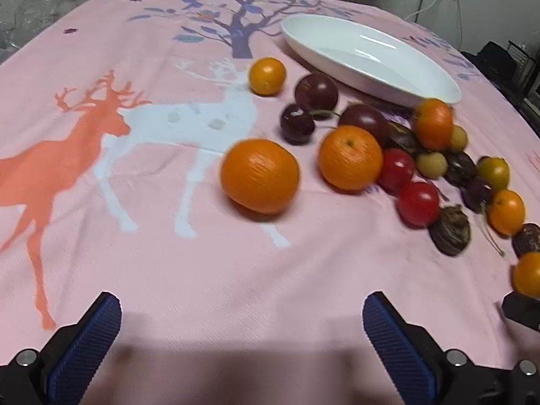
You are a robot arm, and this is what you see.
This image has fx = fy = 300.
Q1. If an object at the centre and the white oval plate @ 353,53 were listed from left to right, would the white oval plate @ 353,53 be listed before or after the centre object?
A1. After.

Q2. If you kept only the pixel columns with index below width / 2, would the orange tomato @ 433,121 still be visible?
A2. No.

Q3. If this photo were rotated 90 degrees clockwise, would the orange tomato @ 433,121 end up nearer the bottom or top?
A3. Bottom.

